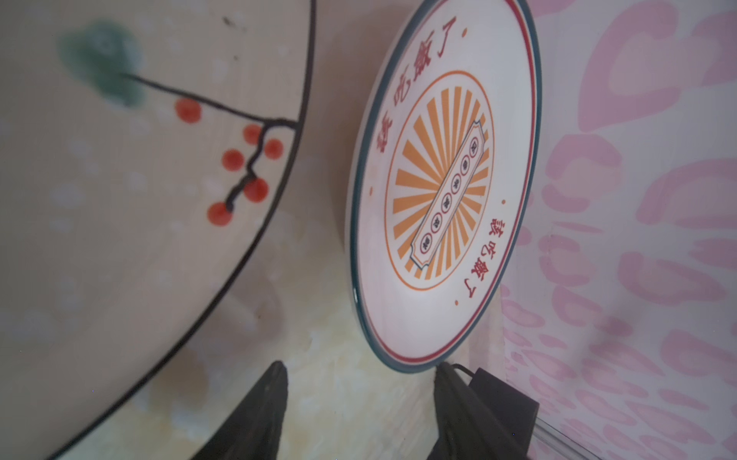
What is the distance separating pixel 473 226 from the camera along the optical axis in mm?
203

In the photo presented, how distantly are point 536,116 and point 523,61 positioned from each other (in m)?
0.044

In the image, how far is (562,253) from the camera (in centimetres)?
27.4

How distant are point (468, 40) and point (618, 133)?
0.466ft

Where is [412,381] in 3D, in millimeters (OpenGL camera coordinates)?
(43, -113, -206)

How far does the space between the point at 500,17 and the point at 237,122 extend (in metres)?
0.146

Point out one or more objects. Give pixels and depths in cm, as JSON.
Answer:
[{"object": "sunburst plate", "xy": [439, 190], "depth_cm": 15.9}]

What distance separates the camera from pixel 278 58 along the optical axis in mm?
66

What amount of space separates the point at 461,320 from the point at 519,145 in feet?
0.441

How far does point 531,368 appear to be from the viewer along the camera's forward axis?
47.6 cm

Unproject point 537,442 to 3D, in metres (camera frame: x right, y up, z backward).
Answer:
(0.417, -0.463, -0.598)

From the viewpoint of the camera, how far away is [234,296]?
0.297 feet

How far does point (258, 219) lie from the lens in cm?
6.9

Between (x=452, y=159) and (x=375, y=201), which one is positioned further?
(x=452, y=159)

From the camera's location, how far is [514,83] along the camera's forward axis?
6.69 inches

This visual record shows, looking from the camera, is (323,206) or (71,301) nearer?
(71,301)

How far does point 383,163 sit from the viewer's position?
11.6 centimetres

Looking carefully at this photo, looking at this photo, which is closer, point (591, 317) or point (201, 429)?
point (201, 429)
